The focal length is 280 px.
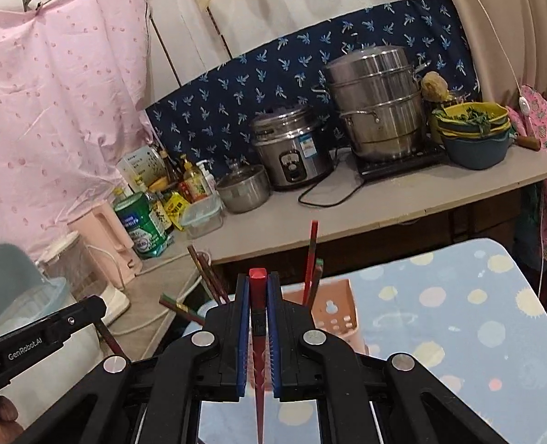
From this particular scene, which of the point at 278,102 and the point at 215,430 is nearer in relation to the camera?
the point at 215,430

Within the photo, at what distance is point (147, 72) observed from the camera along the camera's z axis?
3.832ft

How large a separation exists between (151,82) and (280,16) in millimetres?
704

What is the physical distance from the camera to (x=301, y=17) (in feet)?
3.24

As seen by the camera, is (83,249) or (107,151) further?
(107,151)

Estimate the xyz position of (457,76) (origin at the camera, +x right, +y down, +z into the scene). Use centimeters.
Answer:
(70.4, -53.6, 80.3)

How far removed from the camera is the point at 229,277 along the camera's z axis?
3.033 feet

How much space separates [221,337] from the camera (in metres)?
0.08

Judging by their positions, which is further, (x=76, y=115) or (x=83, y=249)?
(x=76, y=115)

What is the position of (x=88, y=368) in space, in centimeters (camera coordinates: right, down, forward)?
(-35.7, 29.4, 41.7)

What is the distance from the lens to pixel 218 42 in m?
1.08

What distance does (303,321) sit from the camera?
9.2cm

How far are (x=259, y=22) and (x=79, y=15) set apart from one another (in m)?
0.79

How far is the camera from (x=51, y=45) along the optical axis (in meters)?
0.68

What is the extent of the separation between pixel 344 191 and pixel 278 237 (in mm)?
258

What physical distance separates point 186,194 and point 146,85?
2.027 ft

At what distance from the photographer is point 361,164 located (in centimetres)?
84.5

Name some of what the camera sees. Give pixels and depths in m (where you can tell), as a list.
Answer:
- brighter red chopstick [258,401]
- pink utensil holder [333,313]: 0.371 m
